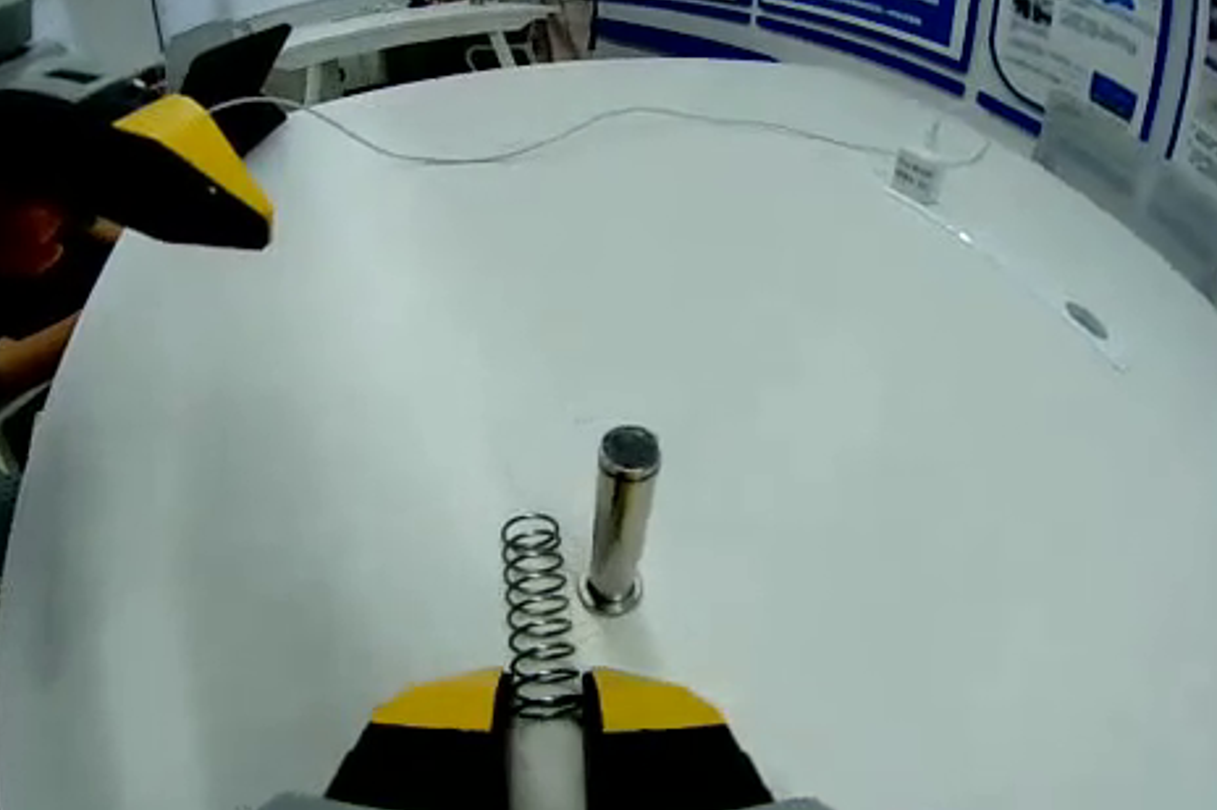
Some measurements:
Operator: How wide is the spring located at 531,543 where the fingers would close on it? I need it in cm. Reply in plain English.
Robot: The spring located at 531,543 is approximately 1.6 cm in width.
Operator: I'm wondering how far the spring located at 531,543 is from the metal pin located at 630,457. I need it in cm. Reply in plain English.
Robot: Measured in 3D, the distance from the metal pin located at 630,457 to the spring located at 531,543 is 6.3 cm.
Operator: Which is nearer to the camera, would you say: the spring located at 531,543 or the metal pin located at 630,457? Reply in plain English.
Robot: Between the spring located at 531,543 and the metal pin located at 630,457, the one that comes first in depth is the metal pin.
